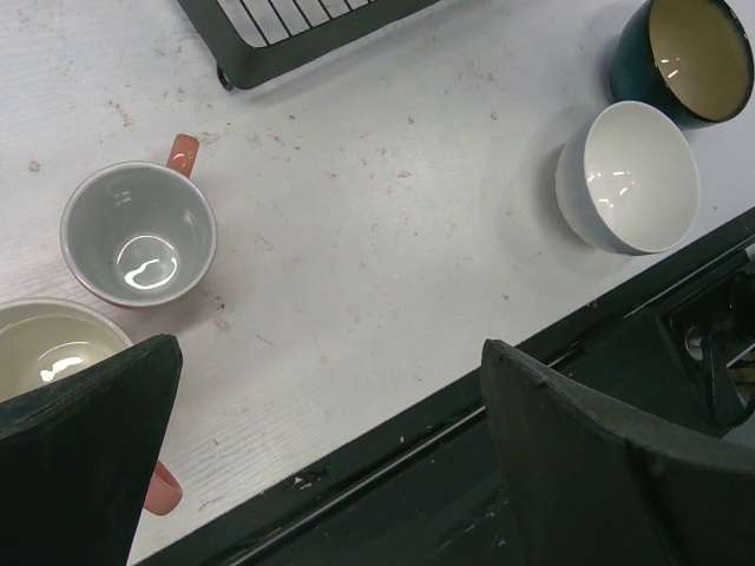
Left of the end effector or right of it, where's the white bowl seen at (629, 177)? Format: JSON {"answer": "right"}
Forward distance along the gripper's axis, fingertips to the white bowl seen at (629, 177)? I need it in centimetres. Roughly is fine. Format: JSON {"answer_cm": 26}
